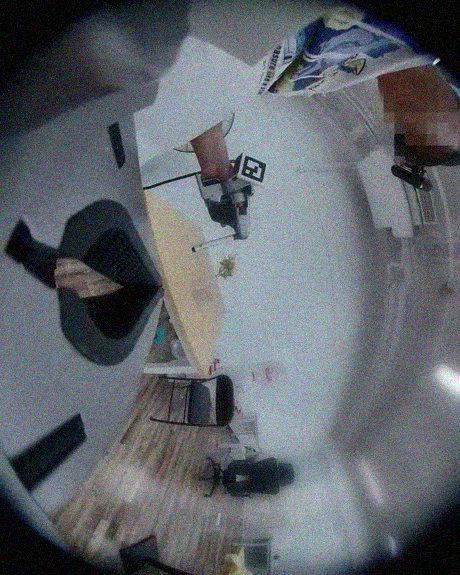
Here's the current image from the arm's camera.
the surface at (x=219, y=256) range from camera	4.8ft
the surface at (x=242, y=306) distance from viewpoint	5.2ft
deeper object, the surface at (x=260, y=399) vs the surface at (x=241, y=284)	the surface at (x=260, y=399)
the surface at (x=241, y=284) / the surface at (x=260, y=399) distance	6.4ft
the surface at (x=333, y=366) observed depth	5.4ft
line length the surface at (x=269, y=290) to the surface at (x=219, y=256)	2.2ft
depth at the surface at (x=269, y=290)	5.0ft
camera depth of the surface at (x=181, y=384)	4.8ft
